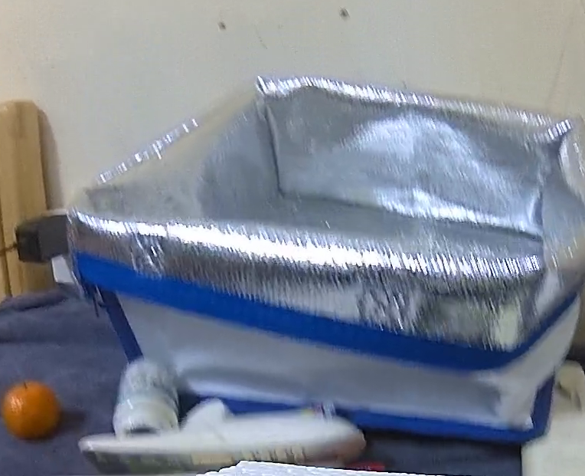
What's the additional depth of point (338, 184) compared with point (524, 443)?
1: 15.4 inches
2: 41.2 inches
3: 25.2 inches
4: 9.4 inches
4
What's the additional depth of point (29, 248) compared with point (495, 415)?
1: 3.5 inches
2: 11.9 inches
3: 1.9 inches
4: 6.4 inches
2
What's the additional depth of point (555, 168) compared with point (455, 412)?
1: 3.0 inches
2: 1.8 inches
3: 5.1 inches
3
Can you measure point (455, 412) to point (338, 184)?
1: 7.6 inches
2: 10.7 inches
2
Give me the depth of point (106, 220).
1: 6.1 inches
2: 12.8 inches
2
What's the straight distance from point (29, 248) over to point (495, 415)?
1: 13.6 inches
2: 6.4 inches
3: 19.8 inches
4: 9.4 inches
3
